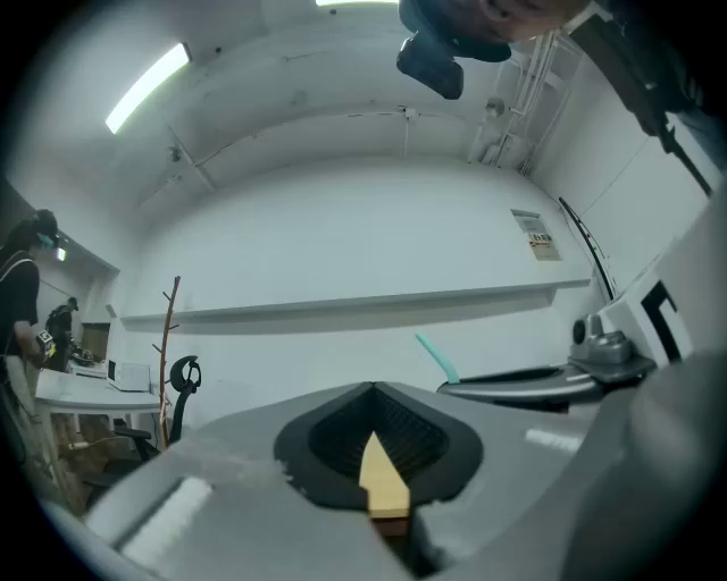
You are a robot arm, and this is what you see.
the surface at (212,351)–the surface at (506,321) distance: 2.06 m.
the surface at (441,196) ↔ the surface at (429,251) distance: 0.60 m.
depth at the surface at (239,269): 1.03 m.
